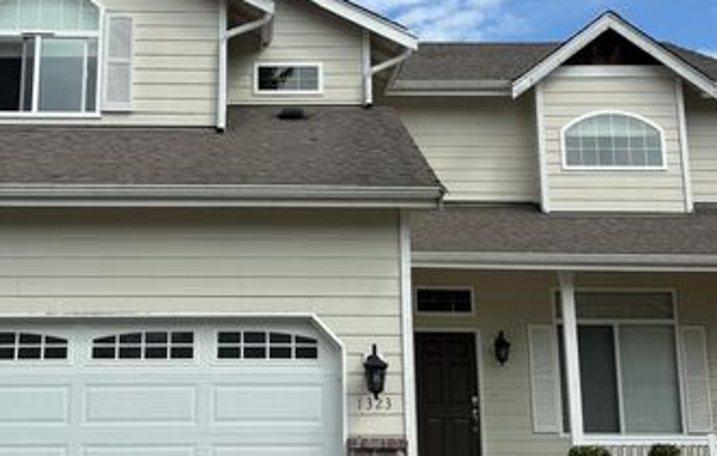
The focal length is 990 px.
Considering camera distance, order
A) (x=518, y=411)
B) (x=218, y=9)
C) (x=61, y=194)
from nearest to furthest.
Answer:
(x=61, y=194)
(x=218, y=9)
(x=518, y=411)

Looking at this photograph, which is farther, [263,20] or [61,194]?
[263,20]

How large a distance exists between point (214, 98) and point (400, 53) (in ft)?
10.0

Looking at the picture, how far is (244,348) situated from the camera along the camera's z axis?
950 centimetres

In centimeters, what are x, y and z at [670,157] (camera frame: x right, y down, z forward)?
(436, -101, 1428)

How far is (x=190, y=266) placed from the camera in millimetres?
9452

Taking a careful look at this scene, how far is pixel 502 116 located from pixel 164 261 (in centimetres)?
690

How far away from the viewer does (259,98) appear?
12.6 metres

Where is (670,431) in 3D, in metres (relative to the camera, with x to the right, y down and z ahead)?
(4.15, 2.70, 13.85)

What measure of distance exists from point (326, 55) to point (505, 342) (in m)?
4.49

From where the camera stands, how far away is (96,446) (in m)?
9.23

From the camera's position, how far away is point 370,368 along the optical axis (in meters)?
9.22

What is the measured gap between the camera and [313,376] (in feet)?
31.1

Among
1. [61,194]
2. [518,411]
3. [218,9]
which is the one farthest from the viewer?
[518,411]

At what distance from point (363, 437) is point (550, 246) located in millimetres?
4217

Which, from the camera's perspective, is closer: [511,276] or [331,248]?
[331,248]

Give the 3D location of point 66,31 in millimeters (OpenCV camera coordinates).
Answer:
(-3303, -2219, 10901)

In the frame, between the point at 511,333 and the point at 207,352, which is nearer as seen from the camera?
the point at 207,352

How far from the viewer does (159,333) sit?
31.1 feet

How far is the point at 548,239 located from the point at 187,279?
203 inches

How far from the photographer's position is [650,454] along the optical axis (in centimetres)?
1188

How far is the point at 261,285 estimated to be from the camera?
9493mm

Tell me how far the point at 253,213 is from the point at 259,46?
3725 millimetres
